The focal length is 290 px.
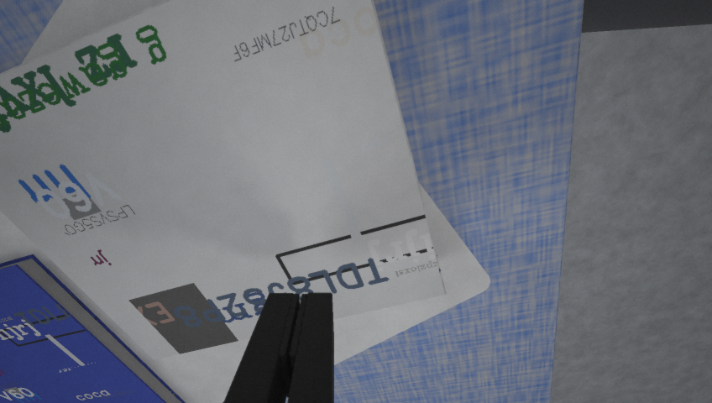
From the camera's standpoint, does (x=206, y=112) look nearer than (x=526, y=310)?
Yes

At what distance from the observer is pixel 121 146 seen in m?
0.112

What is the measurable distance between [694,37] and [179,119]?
1.260m

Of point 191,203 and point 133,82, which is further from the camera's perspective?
point 191,203

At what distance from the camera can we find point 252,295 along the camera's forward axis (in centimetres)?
14.8

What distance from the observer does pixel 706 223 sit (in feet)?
3.475

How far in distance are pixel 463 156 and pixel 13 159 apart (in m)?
0.188

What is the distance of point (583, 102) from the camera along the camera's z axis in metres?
0.865

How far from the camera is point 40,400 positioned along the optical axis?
224mm

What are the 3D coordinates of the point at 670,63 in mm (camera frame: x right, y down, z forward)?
(880, -387, 815)

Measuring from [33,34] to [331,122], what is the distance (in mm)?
128

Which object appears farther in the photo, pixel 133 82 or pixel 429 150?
pixel 429 150

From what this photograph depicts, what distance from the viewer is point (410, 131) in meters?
0.135

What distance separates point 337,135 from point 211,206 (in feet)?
0.205

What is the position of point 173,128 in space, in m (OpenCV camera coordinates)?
(-0.068, -0.027, 0.108)

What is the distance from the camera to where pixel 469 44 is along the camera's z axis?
0.118 meters

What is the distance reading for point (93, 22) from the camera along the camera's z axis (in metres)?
0.115
